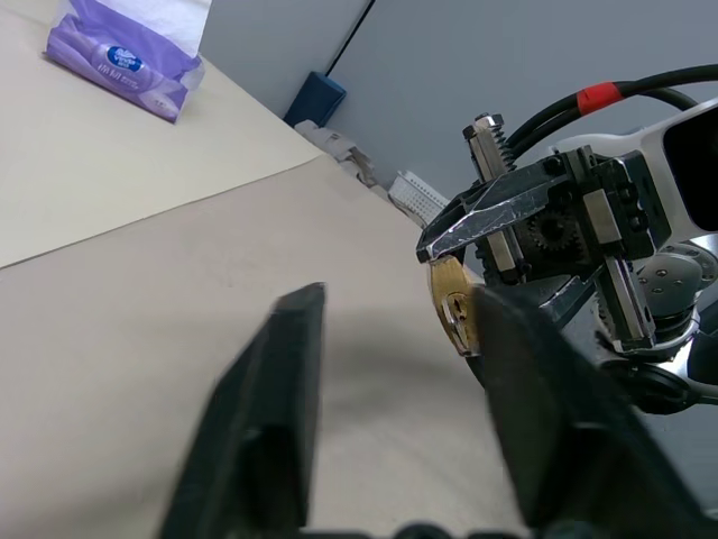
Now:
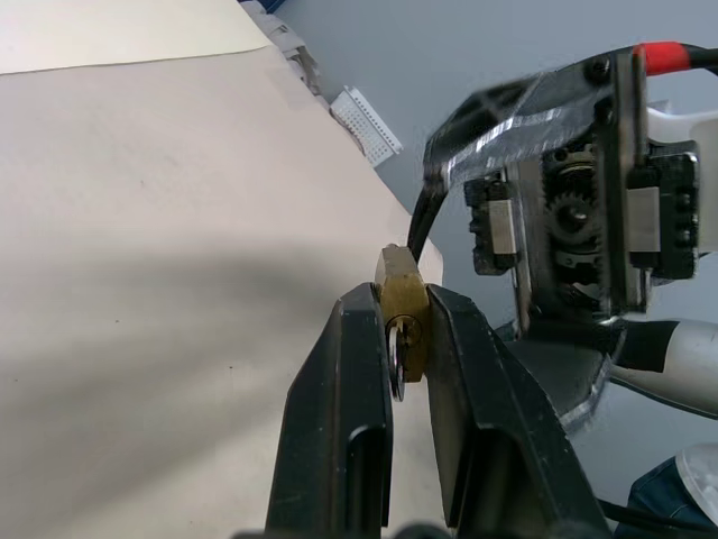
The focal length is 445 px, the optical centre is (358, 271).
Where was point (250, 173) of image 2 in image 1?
[318, 265]
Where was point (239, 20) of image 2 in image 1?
[292, 140]
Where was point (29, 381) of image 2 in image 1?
[157, 456]
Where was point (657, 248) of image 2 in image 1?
moved
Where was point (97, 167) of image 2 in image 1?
[193, 282]
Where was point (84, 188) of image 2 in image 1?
[185, 299]
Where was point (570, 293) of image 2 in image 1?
moved
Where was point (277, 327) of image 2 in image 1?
[359, 397]
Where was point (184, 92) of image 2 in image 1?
[255, 209]
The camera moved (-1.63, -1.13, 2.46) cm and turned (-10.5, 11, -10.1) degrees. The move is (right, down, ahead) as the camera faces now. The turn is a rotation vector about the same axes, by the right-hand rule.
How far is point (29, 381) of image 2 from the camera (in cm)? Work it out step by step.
Match in image 1: (157, 456)
Lens distortion: small
Corrected for the turn = (157, 456) rotated by (10.5, -11, 10.1) degrees = (32, 335)
Disparity in y = 335 - 381 = -46 px
Pixels from centre = 335 - 271 = 64 px
Depth = (focal length * move down - pixels from centre * move ahead) / disparity = (445 * (-1.13) - 64 * 2.46) / (-46) = (-502.85 - 157.44) / (-46) = -660.29 / (-46) = 14.4 cm
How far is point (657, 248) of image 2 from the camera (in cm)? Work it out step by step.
Match in image 1: it moved, so can't triangulate
Depth by eye: about 12.6 cm
